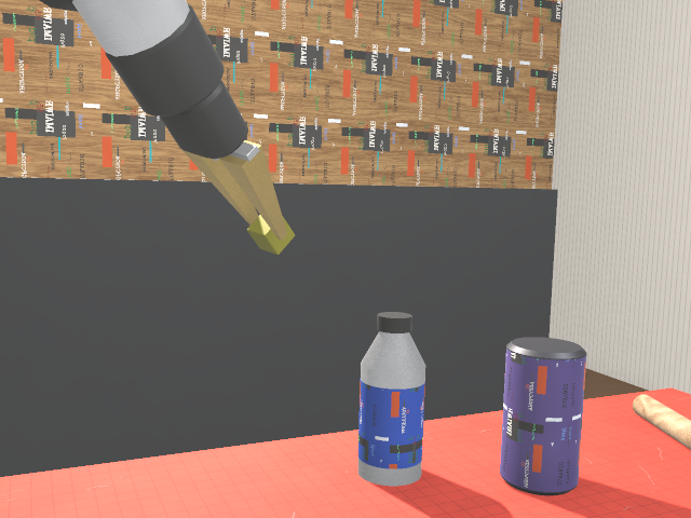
In three-dimensional space, how far apart are the bottle at (391,405) and the spot at pixel (642,414), in m?
0.346 m
Work out how far the cube at (268,236) is from the camera's viewpoint. Answer in m.
0.609 m
Which one is more in the foreground, the bottle at (391,405) or the spot at pixel (642,414)?
the bottle at (391,405)
Please tell me the depth of the can at (542,414) as seen from the camera. Answer in m.
0.582 m
By how much does the camera's distance to the spot at pixel (457,349) exceed its distance to the spot at pixel (421,412), in m?
0.471 m
Is the gap between the camera and the spot at pixel (428,338) smaller than 2 m?
yes
